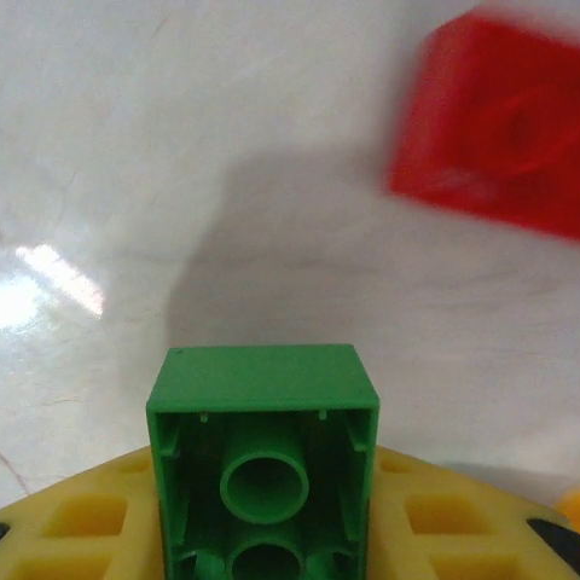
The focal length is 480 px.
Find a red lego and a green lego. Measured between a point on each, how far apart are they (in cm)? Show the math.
Red lego: at (528, 127), depth: about 8.0 cm
Green lego: at (262, 431), depth: about 7.3 cm
Offset across the image: about 6.7 cm
Depth offset = 8.0 - 7.3 = 0.7 cm
Straight-line distance = sqrt(offset across the image^2 + depth offset^2) = sqrt(6.7^2 + 0.7^2) = 6.7 cm
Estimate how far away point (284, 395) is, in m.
0.07
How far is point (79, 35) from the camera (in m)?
0.09
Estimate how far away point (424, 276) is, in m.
0.11
